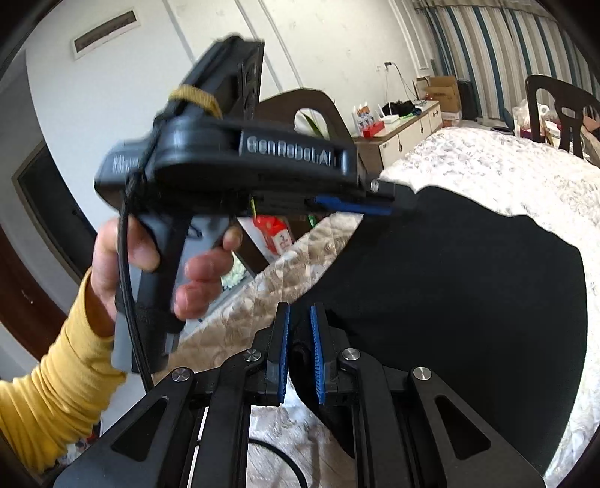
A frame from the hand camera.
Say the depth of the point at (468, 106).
Roughly 2.12 m
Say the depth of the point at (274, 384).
Roughly 0.07 m
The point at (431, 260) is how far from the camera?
Roughly 0.15 m
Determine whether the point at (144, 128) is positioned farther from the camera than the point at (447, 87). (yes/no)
No
